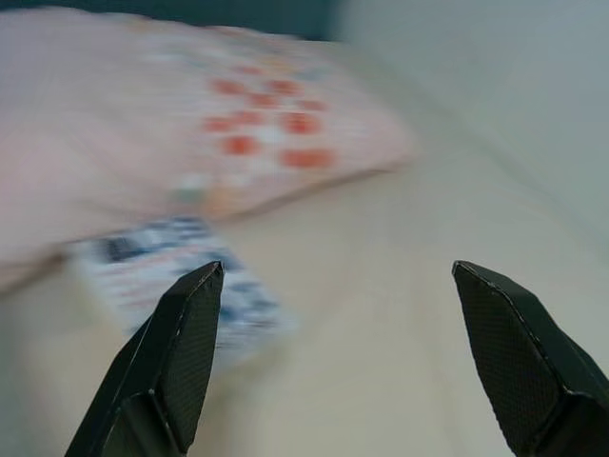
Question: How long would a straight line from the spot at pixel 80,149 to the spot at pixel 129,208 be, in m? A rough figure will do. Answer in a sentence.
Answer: I get 0.07 m.

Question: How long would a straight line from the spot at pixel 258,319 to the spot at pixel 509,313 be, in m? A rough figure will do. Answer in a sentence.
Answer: I get 0.30 m.

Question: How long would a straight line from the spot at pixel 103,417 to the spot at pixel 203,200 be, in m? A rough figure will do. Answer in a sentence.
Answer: I get 0.38 m.

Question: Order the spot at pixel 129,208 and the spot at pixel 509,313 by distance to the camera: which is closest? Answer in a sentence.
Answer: The spot at pixel 509,313 is nearer.

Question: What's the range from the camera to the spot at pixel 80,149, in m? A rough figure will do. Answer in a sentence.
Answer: The depth is 0.34 m.

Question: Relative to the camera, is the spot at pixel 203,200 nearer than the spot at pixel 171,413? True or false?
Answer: False.

